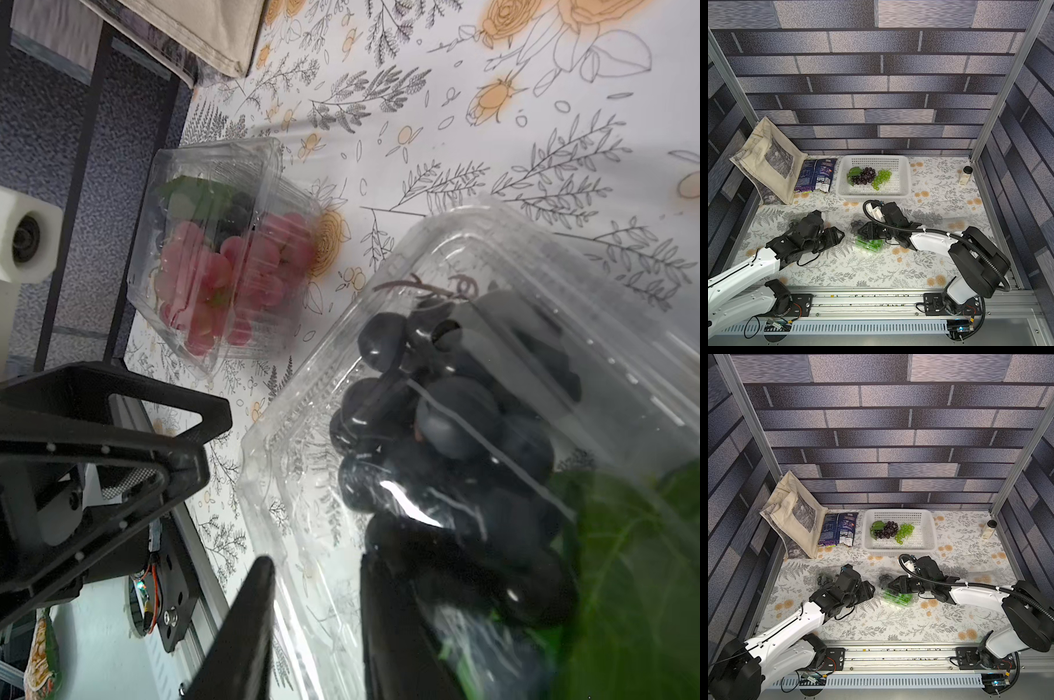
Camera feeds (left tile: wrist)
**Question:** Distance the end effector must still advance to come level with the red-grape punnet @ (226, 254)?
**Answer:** around 6.3 inches

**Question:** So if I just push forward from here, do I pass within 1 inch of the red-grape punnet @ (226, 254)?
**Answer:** no

